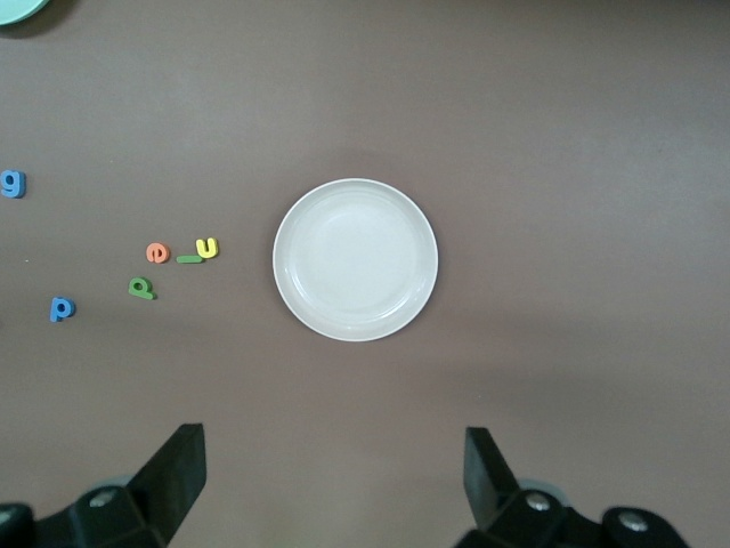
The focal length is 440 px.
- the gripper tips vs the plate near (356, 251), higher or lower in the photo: Lower.
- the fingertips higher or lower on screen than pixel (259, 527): Higher.
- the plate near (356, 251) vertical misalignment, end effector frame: Up: 4.4 cm.
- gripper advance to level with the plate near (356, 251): 39.7 cm.
